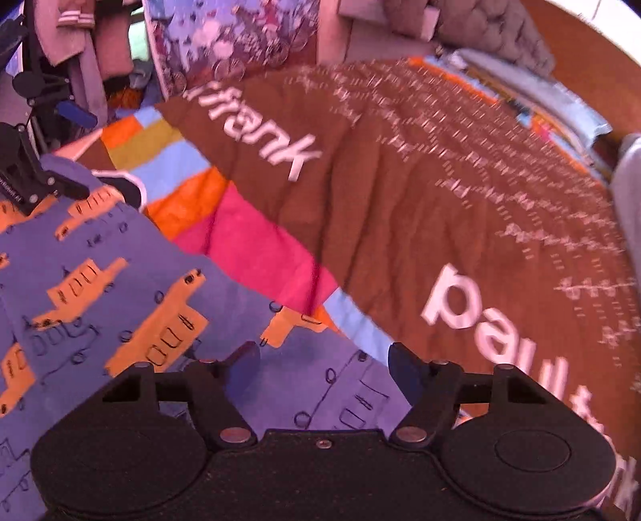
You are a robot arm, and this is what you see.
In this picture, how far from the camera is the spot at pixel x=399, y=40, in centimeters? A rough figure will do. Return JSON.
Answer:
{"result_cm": 85}
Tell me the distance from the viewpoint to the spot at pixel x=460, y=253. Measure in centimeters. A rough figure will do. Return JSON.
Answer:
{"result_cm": 28}
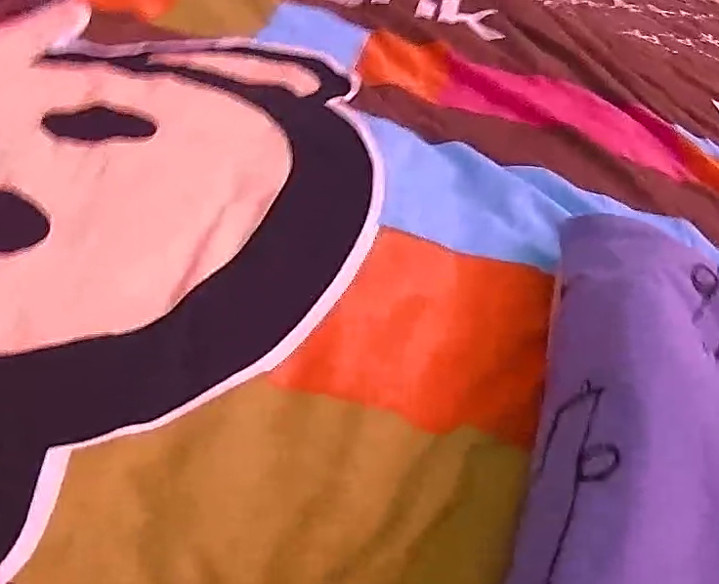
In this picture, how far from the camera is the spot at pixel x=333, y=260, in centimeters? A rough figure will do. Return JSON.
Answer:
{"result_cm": 24}
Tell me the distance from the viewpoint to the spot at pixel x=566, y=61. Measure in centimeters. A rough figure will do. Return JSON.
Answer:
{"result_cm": 48}
